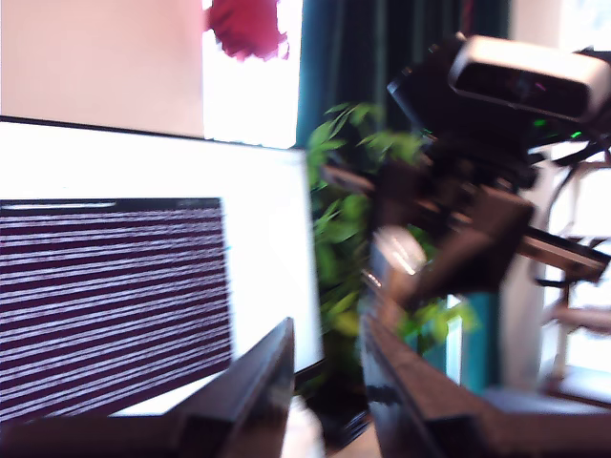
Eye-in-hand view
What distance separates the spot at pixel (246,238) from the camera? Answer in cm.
53.5 centimetres.
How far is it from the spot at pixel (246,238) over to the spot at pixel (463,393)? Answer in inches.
18.4 inches.
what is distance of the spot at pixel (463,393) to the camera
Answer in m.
0.085 metres.
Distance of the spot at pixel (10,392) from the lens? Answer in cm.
34.6 centimetres.
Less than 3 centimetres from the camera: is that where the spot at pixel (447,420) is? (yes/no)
No.
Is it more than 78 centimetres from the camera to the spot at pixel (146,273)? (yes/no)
No.
